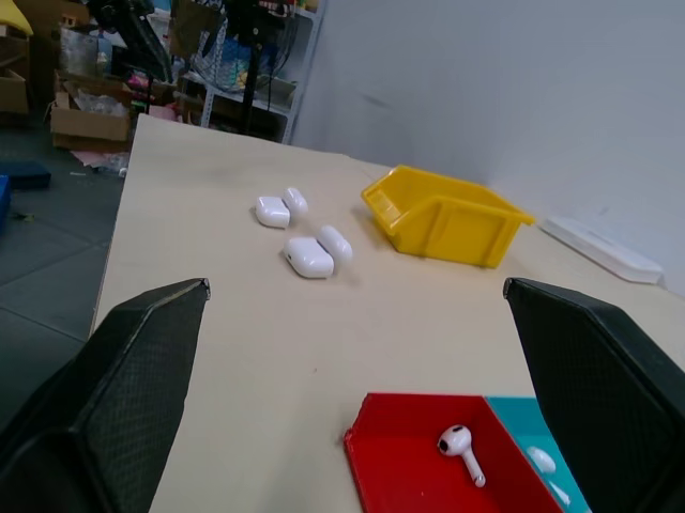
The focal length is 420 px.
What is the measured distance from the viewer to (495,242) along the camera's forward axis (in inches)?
19.34

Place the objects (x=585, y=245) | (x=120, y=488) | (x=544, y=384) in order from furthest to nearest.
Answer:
(x=585, y=245), (x=544, y=384), (x=120, y=488)

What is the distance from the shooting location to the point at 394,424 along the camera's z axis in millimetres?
218

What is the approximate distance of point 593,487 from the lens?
0.227 feet

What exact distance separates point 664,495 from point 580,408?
15 millimetres

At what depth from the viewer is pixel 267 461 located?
0.196m

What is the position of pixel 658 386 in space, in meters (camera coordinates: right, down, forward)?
(0.045, 0.018, 0.059)

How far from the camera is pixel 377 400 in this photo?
0.676 ft

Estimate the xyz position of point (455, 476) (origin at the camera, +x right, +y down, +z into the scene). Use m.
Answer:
(0.060, 0.112, 0.213)

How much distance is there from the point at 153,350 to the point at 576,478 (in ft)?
0.253

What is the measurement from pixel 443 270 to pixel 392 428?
27.5cm

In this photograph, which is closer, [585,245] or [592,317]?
[592,317]

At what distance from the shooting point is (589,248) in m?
0.724

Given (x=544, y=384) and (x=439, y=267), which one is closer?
(x=544, y=384)

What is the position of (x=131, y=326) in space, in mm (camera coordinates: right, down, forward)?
(-34, 11, 68)

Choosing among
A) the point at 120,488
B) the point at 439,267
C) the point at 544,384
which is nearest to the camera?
the point at 120,488

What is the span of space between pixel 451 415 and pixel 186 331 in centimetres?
17.7

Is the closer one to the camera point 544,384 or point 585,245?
point 544,384

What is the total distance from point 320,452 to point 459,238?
13.10 inches

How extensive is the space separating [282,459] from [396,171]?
1.323 ft

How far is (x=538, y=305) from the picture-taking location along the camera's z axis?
0.291ft

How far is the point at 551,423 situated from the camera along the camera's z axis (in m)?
0.081

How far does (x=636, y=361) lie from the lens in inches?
2.46
